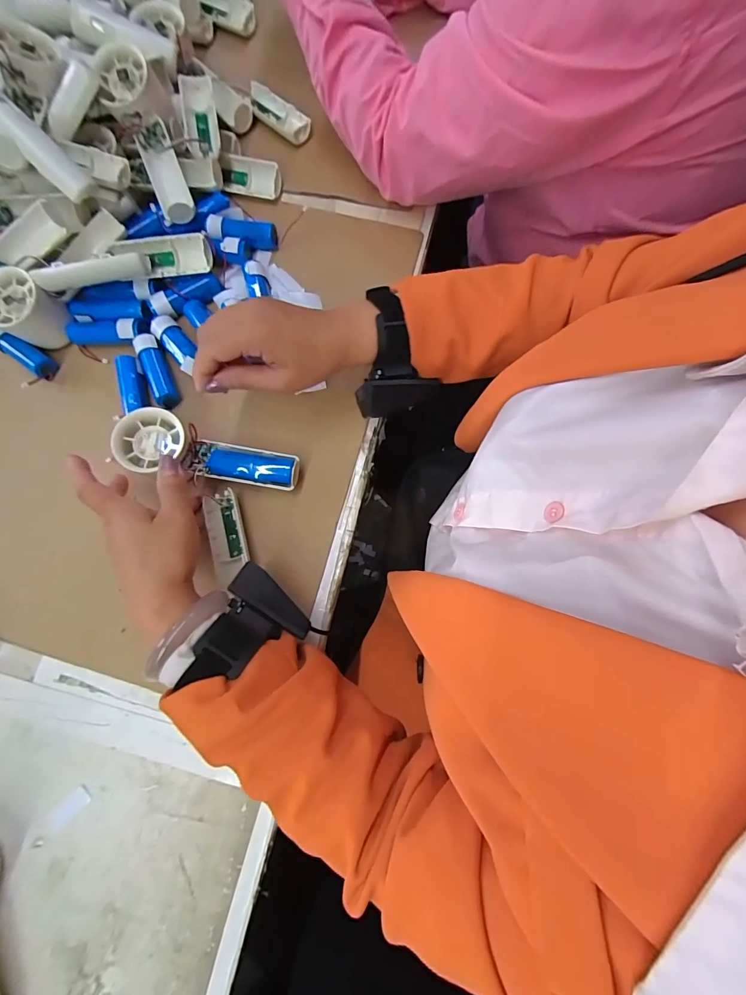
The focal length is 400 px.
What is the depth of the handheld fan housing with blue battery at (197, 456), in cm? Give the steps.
Edge pixels: (111, 436), (298, 458)
Actual size: about 16.7 cm
Apparent size = sqrt((298 - 111)^2 + (458 - 436)^2) = 188 px
Distance = focal length * actual size / apparent size = 400 * 16.7 / 188 = 35.5 cm
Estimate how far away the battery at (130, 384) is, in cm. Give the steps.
Edge pixels: (126, 354), (136, 410)
Actual size: about 5.5 cm
Apparent size = sqrt((136 - 126)^2 + (410 - 354)^2) = 57 px
Distance = focal length * actual size / apparent size = 400 * 5.5 / 57 = 38.6 cm
